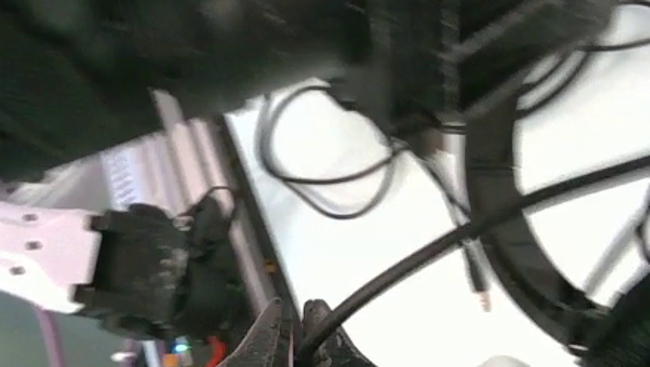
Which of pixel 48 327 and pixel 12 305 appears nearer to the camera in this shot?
pixel 48 327

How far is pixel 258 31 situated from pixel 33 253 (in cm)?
28.9

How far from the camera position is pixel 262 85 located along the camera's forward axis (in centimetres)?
17.4

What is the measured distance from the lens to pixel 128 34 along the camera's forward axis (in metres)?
0.153

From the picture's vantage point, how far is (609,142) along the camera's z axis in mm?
420

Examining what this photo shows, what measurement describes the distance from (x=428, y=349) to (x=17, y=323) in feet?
1.577

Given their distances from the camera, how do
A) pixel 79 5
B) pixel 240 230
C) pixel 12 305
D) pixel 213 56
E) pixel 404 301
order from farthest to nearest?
pixel 12 305 → pixel 240 230 → pixel 404 301 → pixel 213 56 → pixel 79 5

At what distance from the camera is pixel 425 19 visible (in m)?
0.168

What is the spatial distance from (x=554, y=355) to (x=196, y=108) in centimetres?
30.6

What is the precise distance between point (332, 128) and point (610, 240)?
238 mm

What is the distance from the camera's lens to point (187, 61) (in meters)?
0.160

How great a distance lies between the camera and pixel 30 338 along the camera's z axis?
658 mm

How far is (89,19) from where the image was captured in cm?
14.4

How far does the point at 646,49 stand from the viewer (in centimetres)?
43.0

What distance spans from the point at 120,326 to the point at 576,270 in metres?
0.297

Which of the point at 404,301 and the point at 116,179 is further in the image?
the point at 116,179

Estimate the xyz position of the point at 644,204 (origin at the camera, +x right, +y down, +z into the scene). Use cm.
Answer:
(19.4, 1.4, 39.5)

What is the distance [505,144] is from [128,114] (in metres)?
0.137

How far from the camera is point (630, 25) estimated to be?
1.448ft

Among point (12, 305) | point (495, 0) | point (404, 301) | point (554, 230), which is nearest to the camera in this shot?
point (495, 0)

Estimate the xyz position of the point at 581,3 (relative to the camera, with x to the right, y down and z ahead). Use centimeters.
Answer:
(8.3, -5.8, 21.7)

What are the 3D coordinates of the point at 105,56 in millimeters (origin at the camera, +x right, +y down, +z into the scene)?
(-52, -30, 152)
